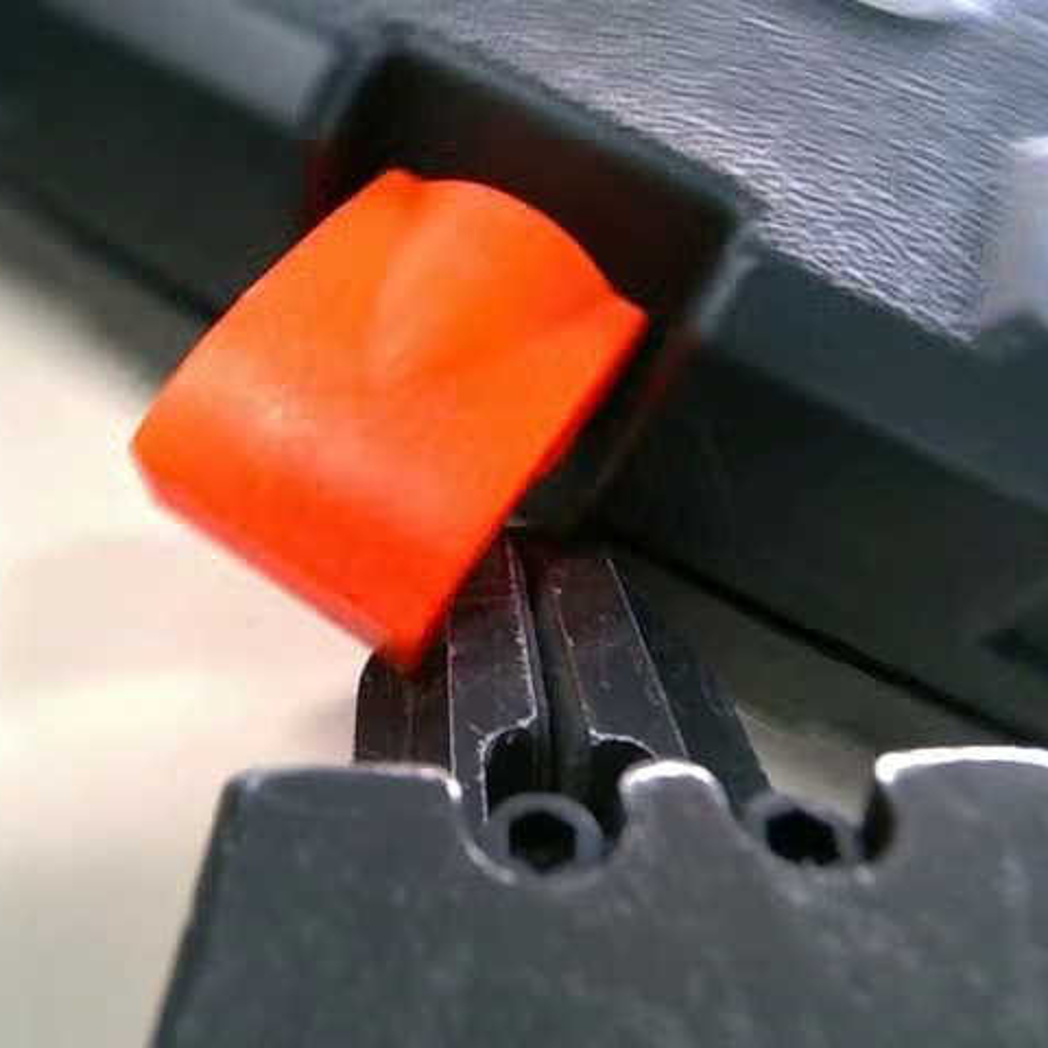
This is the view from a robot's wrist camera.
What's the grasp width for the latch? Use a full sentence.
The span of the latch from edge to edge is 29 mm.
Distance of the latch from the lens? Use a full sentence.
The depth at the latch is 69 mm.
